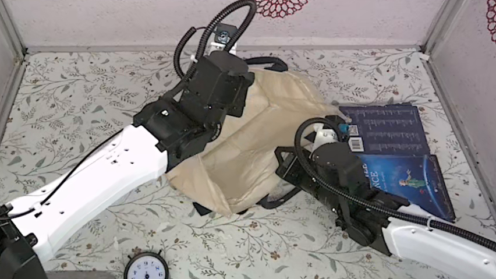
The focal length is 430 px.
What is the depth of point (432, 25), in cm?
121.8
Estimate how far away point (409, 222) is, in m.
0.580
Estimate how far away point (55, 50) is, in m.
1.240
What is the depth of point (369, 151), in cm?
95.2
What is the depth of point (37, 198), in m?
0.457
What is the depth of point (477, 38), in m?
1.079
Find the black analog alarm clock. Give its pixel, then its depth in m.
(146, 274), 0.815 m
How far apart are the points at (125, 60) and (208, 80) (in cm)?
70.2
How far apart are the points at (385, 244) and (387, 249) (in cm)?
0.9
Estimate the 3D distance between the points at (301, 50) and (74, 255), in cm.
79.3
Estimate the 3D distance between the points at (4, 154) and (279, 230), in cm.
65.3
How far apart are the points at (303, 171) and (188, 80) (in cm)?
22.9
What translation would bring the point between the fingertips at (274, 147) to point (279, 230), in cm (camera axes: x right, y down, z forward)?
1.8, 18.0, 4.7
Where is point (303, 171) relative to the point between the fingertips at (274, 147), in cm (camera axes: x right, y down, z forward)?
1.4, 1.2, -19.4
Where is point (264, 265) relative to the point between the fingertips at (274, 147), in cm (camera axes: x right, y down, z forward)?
-2.0, 23.6, 0.4
